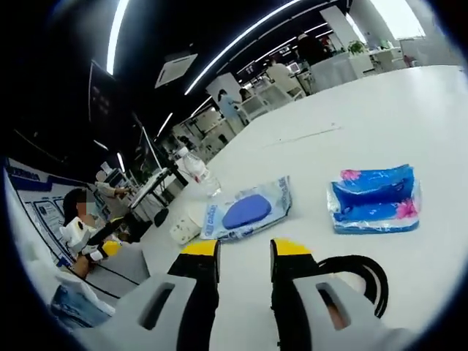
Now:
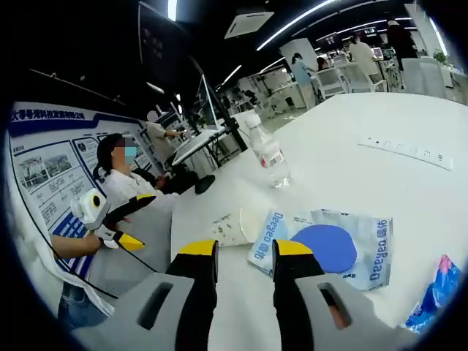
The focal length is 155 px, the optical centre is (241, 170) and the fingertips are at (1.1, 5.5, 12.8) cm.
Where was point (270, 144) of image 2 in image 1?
[198, 164]
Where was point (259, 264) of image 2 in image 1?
[209, 238]
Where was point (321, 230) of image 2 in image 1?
[242, 202]
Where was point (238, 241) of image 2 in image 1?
[192, 229]
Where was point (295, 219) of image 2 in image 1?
[226, 204]
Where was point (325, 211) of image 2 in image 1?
[243, 192]
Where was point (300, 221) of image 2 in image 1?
[230, 204]
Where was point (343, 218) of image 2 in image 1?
[255, 189]
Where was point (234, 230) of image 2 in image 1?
[186, 220]
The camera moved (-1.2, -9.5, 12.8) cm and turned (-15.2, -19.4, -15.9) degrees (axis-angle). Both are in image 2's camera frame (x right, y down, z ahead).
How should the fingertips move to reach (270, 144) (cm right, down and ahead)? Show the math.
Same point in image 1: (198, 164)
Lens distortion: small
Corrected for the turn = (198, 164) rotated by (15.2, 19.4, 15.9) degrees = (260, 118)
Disparity in y = 118 - 144 = -26 px
Pixels from centre = 118 - 170 = -52 px
Depth = (focal length * move down - pixels from centre * move ahead) / disparity = (155 * (-9.5) - (-52) * 12.8) / (-26) = (-1472.5 - (-665.6)) / (-26) = -806.9 / (-26) = 31.0 cm
Right of the camera ≈ 5.8 cm
Down from the camera ≈ -5.4 cm
From the fingertips = (right, down, depth) - fingertips = (5.8, -5.4, 31.0) - (1.1, 5.5, 12.8) = (4.7, -10.9, 18.2) cm
Between the fingers? no
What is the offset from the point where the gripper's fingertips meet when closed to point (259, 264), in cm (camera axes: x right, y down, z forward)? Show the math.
Same point in image 1: (209, 238)
Lens distortion: too large to triangulate
Estimated depth ≈ 20.5 cm
Right of the camera ≈ 2.7 cm
Down from the camera ≈ 14.4 cm
From the fingertips = (right, down, depth) - fingertips = (2.7, 14.4, 20.5) - (1.1, 5.5, 12.8) = (1.6, 8.9, 7.7) cm
Between the fingers? no
